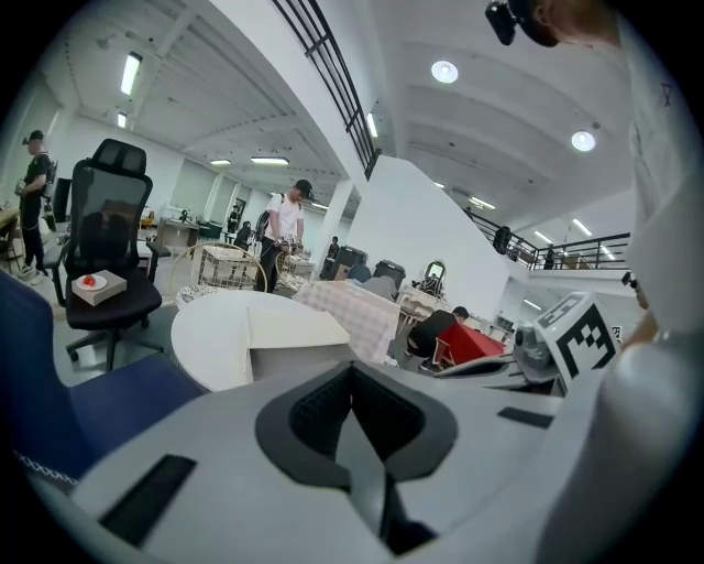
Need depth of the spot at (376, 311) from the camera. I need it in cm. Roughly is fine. 103
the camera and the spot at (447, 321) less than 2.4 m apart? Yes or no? yes
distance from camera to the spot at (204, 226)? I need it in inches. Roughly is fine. 164
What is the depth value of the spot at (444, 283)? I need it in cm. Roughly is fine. 344
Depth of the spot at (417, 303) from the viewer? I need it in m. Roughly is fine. 3.20
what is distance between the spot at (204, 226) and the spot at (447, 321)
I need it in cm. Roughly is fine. 665
